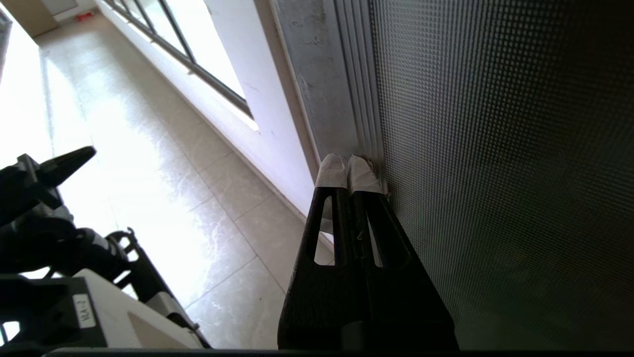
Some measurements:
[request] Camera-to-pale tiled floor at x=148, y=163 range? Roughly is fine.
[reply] around 2.5 m
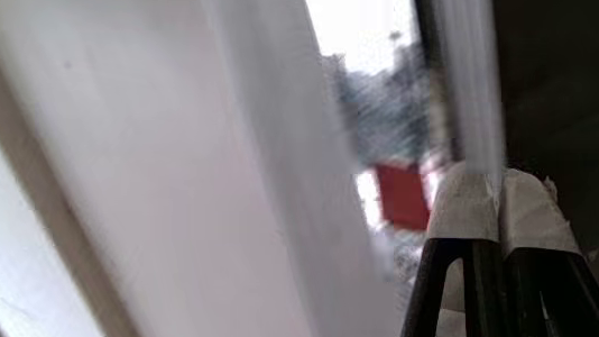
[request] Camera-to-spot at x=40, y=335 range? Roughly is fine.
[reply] around 1.2 m
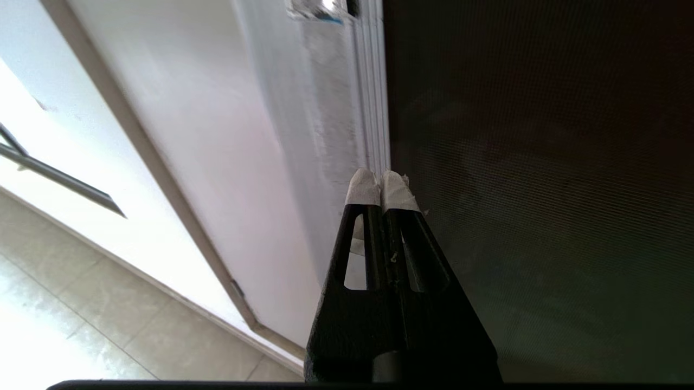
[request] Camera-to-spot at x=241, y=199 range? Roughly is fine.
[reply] around 0.7 m
